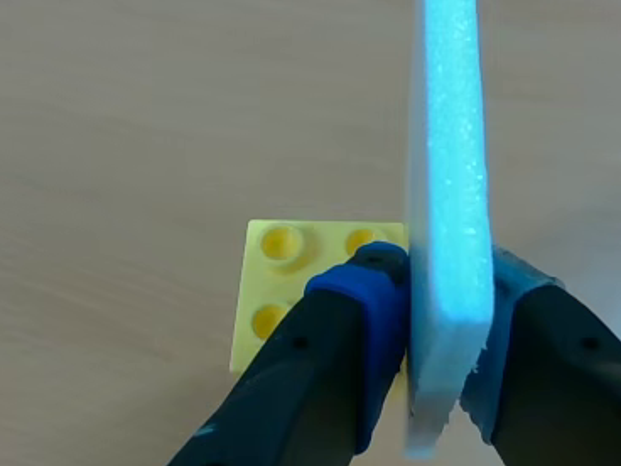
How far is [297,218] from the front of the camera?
204 mm

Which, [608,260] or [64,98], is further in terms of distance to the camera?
[64,98]

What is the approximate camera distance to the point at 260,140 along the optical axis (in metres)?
0.22

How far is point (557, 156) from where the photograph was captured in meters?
0.21

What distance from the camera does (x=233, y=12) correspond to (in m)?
0.25

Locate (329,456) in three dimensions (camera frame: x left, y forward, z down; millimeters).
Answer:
(-3, 89, 30)

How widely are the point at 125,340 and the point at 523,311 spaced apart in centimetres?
12.8

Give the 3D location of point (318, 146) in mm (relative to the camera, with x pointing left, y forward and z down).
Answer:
(-3, 217, -28)

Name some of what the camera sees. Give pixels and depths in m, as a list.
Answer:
- flat yellow studded brick (292, 270): 0.138 m
- white foam card (448, 129): 0.079 m

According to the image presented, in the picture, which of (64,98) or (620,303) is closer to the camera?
(620,303)

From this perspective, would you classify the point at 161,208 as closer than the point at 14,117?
Yes

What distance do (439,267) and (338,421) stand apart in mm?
31

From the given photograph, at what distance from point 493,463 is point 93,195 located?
0.469 ft

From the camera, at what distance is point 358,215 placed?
20.3cm

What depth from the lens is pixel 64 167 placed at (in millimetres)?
221

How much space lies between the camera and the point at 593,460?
0.08m

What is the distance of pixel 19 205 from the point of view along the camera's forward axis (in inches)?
8.46

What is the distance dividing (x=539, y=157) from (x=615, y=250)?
3.9 centimetres
